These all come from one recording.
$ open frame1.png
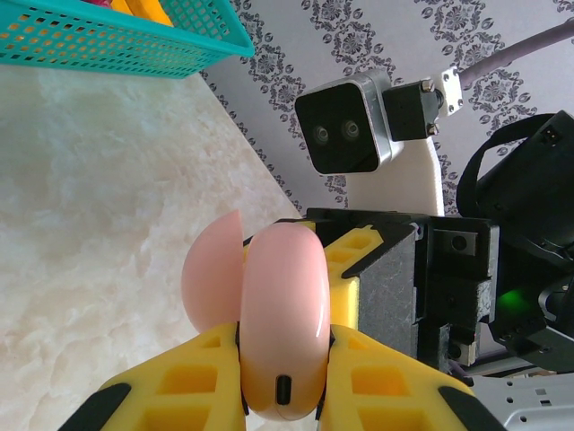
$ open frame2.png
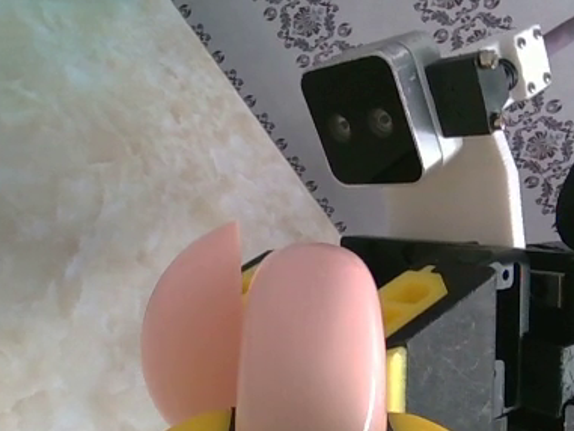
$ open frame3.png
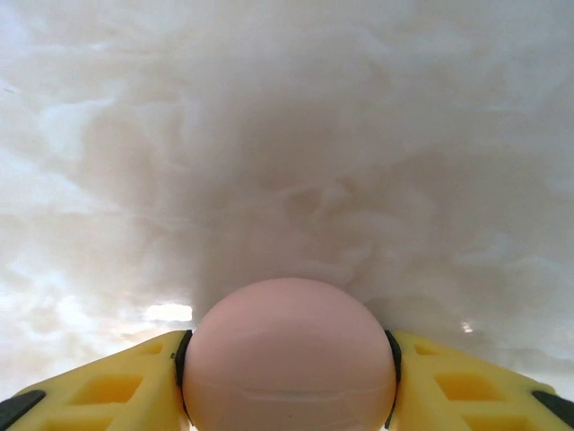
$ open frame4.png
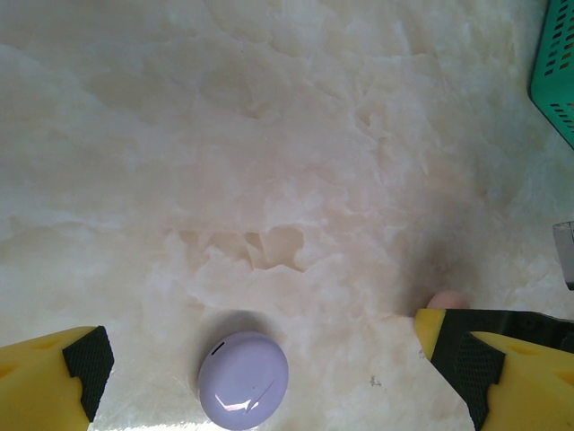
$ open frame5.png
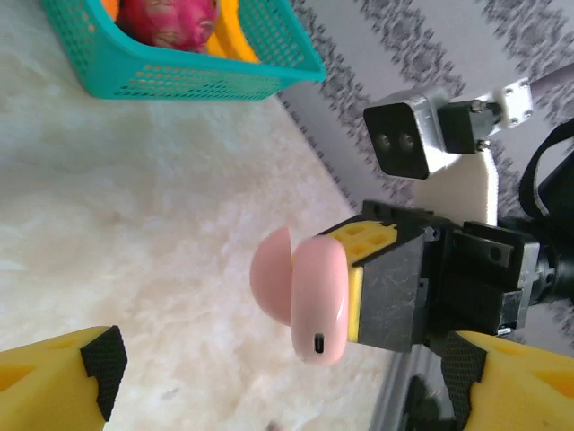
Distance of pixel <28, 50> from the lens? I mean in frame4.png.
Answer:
about 14.5 centimeters
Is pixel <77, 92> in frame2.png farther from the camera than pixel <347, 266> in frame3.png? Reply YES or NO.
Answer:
YES
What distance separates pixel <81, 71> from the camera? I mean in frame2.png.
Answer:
about 42.0 centimeters
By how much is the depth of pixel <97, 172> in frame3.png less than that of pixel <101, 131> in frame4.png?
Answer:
6.8 centimeters
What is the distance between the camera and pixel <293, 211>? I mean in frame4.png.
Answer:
about 21.4 centimeters
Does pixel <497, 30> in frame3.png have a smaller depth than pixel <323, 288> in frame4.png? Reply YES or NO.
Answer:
YES
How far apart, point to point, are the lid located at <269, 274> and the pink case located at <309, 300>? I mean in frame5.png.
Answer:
about 2.5 centimeters
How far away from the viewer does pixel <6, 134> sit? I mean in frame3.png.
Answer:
about 9.3 centimeters
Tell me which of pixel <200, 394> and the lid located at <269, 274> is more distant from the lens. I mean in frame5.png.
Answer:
pixel <200, 394>
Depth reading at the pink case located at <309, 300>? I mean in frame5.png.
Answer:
about 12.3 centimeters
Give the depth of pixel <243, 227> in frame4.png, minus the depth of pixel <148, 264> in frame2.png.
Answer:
-18.4 centimeters
